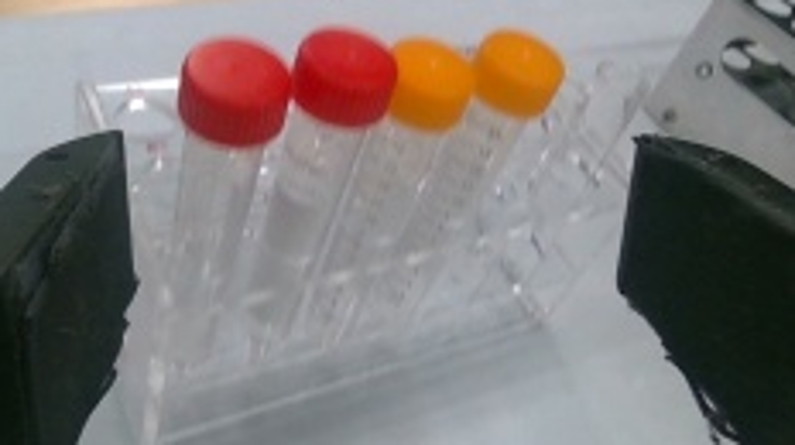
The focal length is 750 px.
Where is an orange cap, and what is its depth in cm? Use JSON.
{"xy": [430, 94], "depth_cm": 15.8}
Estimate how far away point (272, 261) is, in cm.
18.1
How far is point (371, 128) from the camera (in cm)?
15.8
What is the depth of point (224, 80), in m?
0.136
